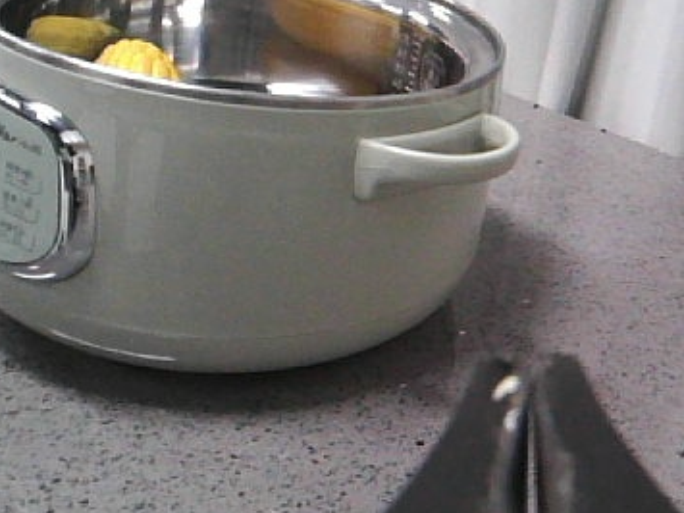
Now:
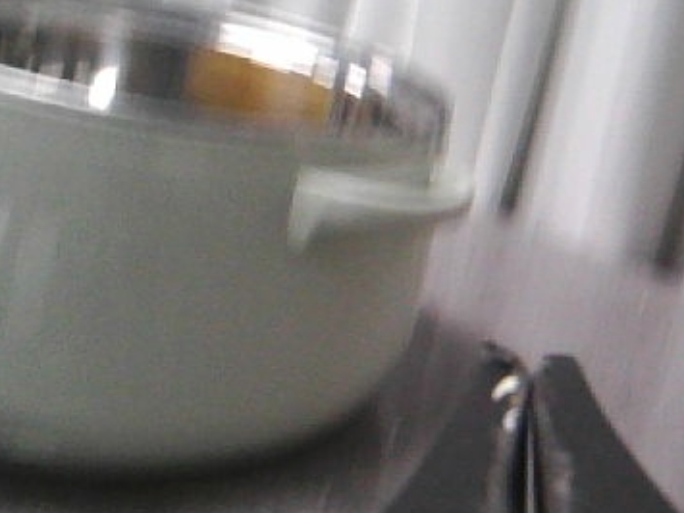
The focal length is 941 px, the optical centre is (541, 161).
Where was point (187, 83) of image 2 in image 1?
[265, 16]
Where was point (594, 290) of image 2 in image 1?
[659, 186]
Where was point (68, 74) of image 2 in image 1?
[157, 9]
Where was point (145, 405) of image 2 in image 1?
[241, 329]
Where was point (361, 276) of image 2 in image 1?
[418, 214]
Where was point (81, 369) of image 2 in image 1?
[186, 300]
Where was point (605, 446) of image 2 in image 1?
on the gripper
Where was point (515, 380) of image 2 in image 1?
on the gripper
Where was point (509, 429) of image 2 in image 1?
on the gripper
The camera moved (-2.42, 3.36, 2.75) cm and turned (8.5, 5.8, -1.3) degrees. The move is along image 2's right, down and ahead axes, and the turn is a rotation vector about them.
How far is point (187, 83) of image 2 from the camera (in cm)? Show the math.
Same point in image 1: (265, 16)
Lens distortion: small
With the camera's turn undone = (265, 16) rotated by (-8.5, -5.8, 1.3) degrees = (164, 147)
Parallax in y = 147 - 83 = 64 px
Pixels from centre = 147 - 161 = -14 px
Depth = (focal length * move down - pixels from centre * move ahead) / parallax = (941 * 3.36 - (-14) * 2.75) / 64 = (3161.76 - (-38.5)) / 64 = 3200.26 / 64 = 50.0 cm
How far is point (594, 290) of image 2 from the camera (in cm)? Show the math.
Same point in image 1: (659, 186)
Lens distortion: small
With the camera's turn undone = (659, 186) rotated by (-8.5, -5.8, 1.3) degrees = (562, 328)
Parallax in y = 328 - 290 = 38 px
Pixels from centre = 328 - 161 = 167 px
Depth = (focal length * move down - pixels from centre * move ahead) / parallax = (941 * 3.36 - 167 * 2.75) / 38 = (3161.76 - 459.25) / 38 = 2702.51 / 38 = 71.1 cm
